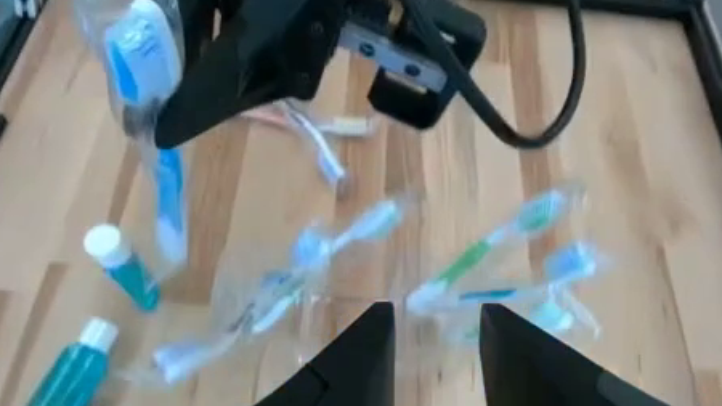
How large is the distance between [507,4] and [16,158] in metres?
0.53

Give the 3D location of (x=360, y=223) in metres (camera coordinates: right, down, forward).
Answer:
(0.000, 0.019, 0.455)

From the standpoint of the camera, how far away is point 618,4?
0.62 metres

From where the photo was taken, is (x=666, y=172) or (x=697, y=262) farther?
(x=666, y=172)

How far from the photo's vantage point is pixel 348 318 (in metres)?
0.41

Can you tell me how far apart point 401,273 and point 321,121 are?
173 millimetres

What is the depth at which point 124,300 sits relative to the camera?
40.7 cm

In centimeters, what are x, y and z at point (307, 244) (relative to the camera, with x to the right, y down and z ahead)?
(-4.5, 3.6, 44.2)

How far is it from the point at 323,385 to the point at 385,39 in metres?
0.17

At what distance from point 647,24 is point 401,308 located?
0.48 meters

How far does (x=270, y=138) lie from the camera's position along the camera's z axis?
0.49 meters

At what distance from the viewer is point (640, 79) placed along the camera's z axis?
57.4cm

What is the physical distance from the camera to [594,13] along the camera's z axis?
0.62 metres

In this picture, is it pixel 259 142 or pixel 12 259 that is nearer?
pixel 12 259

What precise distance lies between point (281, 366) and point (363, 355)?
1.090ft

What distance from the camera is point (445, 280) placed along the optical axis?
13.95 inches

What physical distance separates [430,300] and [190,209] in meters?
0.22

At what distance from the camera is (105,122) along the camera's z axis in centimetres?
49.2

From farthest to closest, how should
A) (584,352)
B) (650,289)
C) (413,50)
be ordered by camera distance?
(650,289), (584,352), (413,50)

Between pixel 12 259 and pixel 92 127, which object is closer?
pixel 12 259

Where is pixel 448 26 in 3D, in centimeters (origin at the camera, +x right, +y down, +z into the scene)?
(3.4, -6.8, 20.3)

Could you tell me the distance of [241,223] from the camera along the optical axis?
1.469 ft

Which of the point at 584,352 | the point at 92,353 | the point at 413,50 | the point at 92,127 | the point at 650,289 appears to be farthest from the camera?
the point at 92,127
